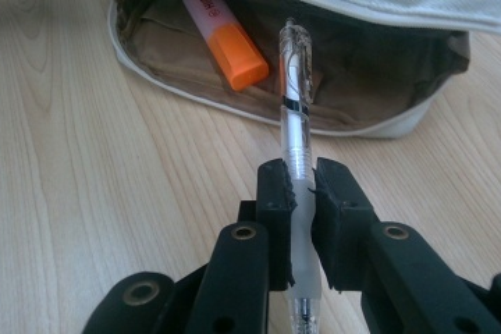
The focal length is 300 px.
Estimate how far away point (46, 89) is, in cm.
20.4
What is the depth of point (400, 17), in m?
0.116
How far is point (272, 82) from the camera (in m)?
0.183
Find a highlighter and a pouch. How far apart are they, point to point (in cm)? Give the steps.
Highlighter: pixel (240, 59), depth ≈ 17.5 cm
Pouch: pixel (391, 45), depth ≈ 18.8 cm
Offset across the image ≈ 9.4 cm
Depth offset = 18.8 - 17.5 = 1.3 cm
Straight-line distance = √(offset across the image² + depth offset²) = √(9.4² + 1.3²) = 9.5 cm
